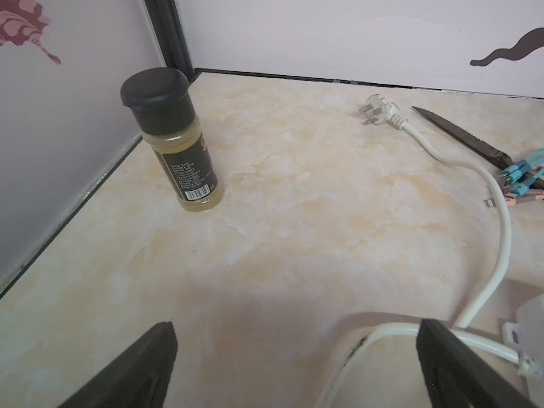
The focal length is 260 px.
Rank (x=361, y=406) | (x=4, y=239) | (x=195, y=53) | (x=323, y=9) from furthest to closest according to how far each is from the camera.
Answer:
(x=195, y=53)
(x=323, y=9)
(x=4, y=239)
(x=361, y=406)

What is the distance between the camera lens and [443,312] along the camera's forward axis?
167mm

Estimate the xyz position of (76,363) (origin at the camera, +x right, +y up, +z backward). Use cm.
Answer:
(-11.5, -8.8, -16.7)

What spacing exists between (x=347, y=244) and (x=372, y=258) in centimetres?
2.1

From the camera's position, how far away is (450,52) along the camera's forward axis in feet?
1.126

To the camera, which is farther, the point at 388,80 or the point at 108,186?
the point at 388,80

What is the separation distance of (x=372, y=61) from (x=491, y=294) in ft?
1.102

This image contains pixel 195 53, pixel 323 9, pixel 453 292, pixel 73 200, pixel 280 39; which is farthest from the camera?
pixel 195 53

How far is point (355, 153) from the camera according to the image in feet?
0.880

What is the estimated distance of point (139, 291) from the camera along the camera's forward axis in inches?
7.56

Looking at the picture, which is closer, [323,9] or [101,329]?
[101,329]

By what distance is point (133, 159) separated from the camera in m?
0.280

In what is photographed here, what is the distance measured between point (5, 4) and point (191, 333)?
30.7 centimetres

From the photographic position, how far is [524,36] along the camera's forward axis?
311 millimetres

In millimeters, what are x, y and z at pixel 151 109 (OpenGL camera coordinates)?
(-73, 55, -163)

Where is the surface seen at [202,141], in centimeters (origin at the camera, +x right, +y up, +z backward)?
(-5.2, 4.5, -19.8)

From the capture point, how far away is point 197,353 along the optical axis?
0.542 ft

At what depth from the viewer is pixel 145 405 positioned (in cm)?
8.7

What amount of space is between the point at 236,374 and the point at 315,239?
10.0cm

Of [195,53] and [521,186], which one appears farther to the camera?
[195,53]

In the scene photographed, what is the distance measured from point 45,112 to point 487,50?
0.554 meters

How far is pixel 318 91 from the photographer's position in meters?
0.352

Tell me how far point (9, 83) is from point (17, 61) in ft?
0.068
